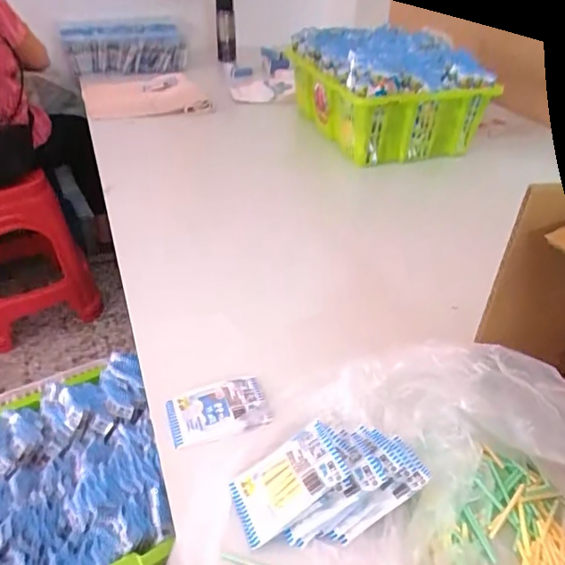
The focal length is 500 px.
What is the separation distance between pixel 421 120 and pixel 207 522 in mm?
960

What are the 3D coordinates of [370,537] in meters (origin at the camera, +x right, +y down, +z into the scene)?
(0.077, 0.224, 0.441)

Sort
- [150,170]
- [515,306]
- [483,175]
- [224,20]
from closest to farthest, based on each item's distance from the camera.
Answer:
[515,306] < [483,175] < [150,170] < [224,20]

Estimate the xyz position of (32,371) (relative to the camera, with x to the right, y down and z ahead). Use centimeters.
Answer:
(-73.1, 25.9, 146.9)

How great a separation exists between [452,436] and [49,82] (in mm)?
1315

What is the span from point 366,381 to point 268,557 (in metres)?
0.194

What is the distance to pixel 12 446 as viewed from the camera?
28.59 inches

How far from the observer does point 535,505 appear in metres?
0.464

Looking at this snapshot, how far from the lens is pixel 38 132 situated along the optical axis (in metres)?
1.183

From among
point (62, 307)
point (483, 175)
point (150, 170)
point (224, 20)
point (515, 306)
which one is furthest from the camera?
point (224, 20)

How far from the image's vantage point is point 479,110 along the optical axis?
3.764 feet

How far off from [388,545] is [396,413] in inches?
5.20

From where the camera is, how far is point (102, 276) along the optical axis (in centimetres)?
187.6

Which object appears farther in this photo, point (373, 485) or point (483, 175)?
point (483, 175)

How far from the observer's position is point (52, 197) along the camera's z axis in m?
1.287

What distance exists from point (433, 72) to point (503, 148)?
0.224 metres

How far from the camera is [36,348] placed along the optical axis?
1495 mm

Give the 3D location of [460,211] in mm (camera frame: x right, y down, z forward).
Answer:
(427, -170, 1206)

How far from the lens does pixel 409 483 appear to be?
1.542ft

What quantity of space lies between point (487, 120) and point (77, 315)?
126.6cm

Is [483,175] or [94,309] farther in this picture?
[94,309]

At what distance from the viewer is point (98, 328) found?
1570 mm

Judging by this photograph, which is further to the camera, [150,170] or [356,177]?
[150,170]
